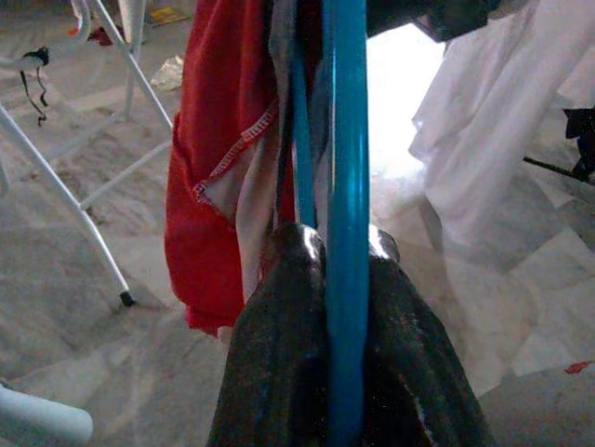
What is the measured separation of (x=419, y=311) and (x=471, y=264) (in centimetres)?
103.9

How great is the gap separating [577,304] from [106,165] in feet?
4.424

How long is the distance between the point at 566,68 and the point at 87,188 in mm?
1151

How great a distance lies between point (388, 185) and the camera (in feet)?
3.869

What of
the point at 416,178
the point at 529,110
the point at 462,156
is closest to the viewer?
the point at 529,110

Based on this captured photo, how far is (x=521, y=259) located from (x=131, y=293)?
100.9 cm

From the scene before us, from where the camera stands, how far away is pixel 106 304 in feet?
2.798

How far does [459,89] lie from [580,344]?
65.7 cm

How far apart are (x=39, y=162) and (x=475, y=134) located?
96.3 cm

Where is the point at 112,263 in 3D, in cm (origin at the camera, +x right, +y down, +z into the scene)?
(-42.1, 9.1, 85.2)

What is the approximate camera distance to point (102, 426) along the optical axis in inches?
27.57

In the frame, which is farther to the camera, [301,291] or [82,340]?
[82,340]

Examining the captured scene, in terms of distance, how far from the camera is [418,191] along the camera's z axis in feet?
3.853

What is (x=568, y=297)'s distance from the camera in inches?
37.63

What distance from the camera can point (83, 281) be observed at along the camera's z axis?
0.883 metres

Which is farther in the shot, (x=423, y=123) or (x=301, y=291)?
(x=423, y=123)

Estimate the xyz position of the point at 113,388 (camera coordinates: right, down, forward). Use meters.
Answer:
(-0.366, 0.328, 0.743)

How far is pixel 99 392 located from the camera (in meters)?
0.738

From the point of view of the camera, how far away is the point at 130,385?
0.750 meters

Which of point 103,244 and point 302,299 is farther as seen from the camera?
point 103,244

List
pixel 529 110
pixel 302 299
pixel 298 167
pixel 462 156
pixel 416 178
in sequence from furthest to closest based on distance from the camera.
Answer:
pixel 416 178, pixel 462 156, pixel 529 110, pixel 298 167, pixel 302 299

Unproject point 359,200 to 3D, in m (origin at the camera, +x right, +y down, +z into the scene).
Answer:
(0.010, -0.004, 0.063)

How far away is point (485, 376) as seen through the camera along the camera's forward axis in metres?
0.810
